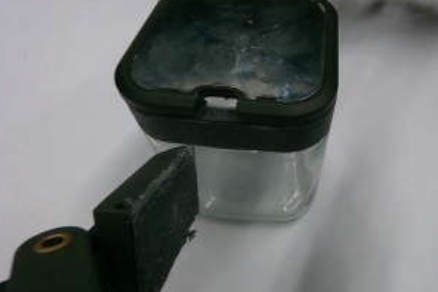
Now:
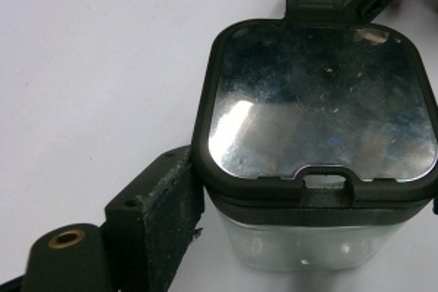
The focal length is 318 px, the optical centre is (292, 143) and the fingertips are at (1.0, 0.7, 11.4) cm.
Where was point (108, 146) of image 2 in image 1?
[85, 111]
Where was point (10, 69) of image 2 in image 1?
[12, 44]
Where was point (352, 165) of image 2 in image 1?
[243, 87]
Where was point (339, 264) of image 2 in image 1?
[279, 215]
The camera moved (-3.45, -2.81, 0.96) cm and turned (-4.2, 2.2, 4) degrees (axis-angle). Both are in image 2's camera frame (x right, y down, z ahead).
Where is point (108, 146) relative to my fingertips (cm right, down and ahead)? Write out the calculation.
Same point in image 1: (85, 111)
Lens distortion: small
Corrected for the turn = (85, 111) rotated by (4.2, -2.2, -4) degrees = (63, 102)
Parallax in x = 63 − 108 = -45 px
Pixels from centre = 63 − 292 = -229 px
Depth = (focal length × move right − pixels from centre × move ahead) / parallax = (318 × (-3.45) − (-229) × 0.96) / (-45) = (-1097.1 − (-219.84)) / (-45) = -877.26 / (-45) = 19.5 cm
Right of the camera = (x − centre x) × depth / focal length = (108 − 292) × 19.5 / 318 = -11.3 cm
Down from the camera = (y − centre y) × depth / focal length = (146 − 143) × 19.5 / 318 = 0.2 cm
From the fingertips = (right, down, depth) − fingertips = (-11.3, 0.2, 19.5) − (1.0, 0.7, 11.4) = (-12.3, -0.5, 8.1) cm
If I closed now, would that point be between the fingertips? no
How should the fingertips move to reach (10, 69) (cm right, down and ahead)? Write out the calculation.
Same point in image 1: (12, 44)
Lens distortion: small
Corrected for the turn = (12, 44) rotated by (4.2, -2.2, -4) degrees = (-25, 35)
Parallax in x = -25 − 10 = -35 px
Pixels from centre = -25 − 292 = -317 px
Depth = (focal length × move right − pixels from centre × move ahead) / parallax = (318 × (-3.45) − (-317) × 0.96) / (-35) = (-1097.1 − (-304.32)) / (-35) = -792.78 / (-35) = 22.7 cm
Right of the camera ≈ -20.3 cm
Down from the camera ≈ -5.3 cm
From the fingertips = (right, down, depth) − fingertips = (-20.3, -5.3, 22.7) − (1.0, 0.7, 11.4) = (-21.3, -6.0, 11.3) cm
If I closed now, would that point be between the fingertips? no
